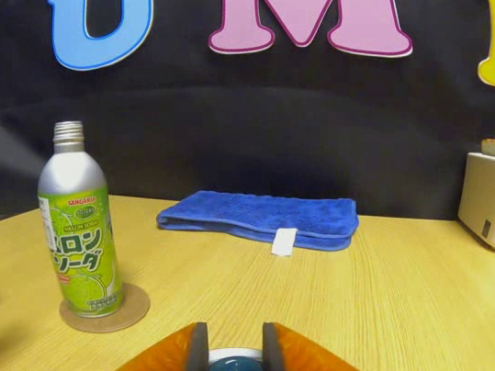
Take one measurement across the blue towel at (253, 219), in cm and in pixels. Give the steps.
True span: about 37.3 cm
Edge pixels: (159, 214), (357, 225)
Span in pixels = sqrt((357 - 159)^2 + (225 - 214)^2) = 198 px
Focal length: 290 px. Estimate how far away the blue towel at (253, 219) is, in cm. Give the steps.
Depth = focal length * true span / span in pixels = 290 * 37.3 / 198 = 54.6 cm
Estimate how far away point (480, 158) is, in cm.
41.9
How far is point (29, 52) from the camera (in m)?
0.56
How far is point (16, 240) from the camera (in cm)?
44.5
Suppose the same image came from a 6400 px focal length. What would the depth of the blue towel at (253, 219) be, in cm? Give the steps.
Depth = focal length * true span / span in pixels = 6400 * 37.3 / 198 = 1205.7 cm
